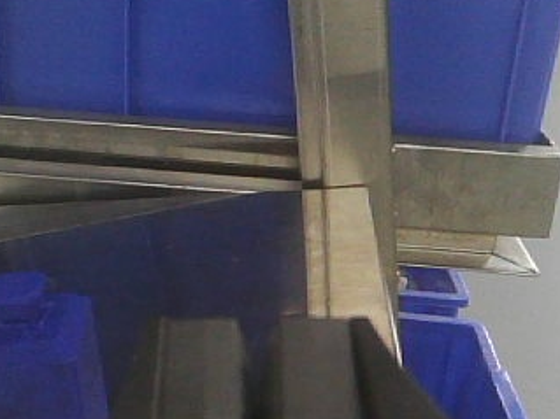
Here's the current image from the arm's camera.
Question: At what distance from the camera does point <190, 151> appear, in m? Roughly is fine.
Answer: 0.64 metres

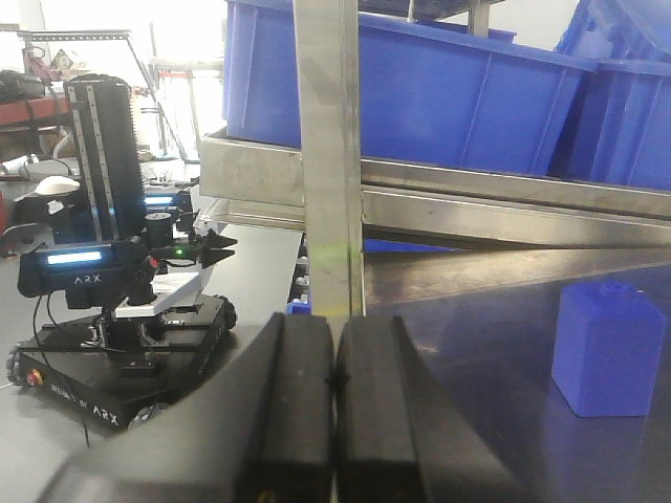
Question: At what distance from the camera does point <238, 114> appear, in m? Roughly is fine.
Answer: 0.64 metres

